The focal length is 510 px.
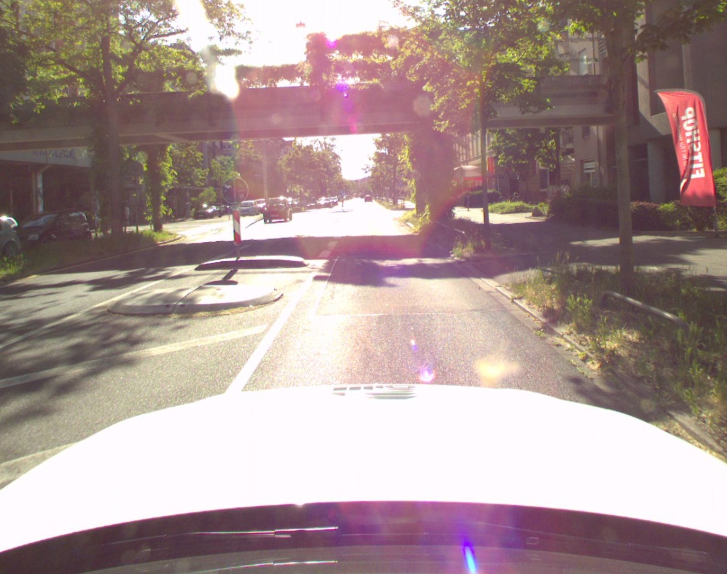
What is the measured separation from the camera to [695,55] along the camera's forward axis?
14.5 m

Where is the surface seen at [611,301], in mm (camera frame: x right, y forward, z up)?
(2815, 5928, -139)

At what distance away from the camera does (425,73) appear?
11744mm

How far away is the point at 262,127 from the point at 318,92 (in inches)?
121

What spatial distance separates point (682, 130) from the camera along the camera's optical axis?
11263 mm

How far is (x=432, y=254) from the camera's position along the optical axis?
1294 cm

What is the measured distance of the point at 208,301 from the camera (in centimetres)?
730

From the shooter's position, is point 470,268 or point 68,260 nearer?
point 470,268

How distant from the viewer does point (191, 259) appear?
14.0 meters

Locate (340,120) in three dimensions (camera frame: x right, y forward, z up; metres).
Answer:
(-1.02, 21.67, 7.19)

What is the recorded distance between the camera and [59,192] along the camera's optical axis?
4855 centimetres

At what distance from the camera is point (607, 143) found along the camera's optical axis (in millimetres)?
26409

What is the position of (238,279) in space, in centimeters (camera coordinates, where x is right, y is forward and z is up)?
(-236, 980, 17)

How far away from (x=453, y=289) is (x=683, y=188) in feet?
23.4

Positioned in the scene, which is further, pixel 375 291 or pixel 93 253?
pixel 93 253

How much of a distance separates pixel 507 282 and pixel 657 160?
13448mm

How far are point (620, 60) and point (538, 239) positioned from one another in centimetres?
831

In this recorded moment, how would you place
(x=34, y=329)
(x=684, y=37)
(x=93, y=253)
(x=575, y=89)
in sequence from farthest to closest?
(x=575, y=89)
(x=93, y=253)
(x=34, y=329)
(x=684, y=37)

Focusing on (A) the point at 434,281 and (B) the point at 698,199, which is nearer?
(A) the point at 434,281

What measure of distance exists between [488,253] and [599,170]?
20.0 m

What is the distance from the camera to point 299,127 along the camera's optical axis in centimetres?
2209

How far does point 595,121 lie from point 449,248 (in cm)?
1701

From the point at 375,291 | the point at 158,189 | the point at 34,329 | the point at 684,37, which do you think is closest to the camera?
the point at 684,37
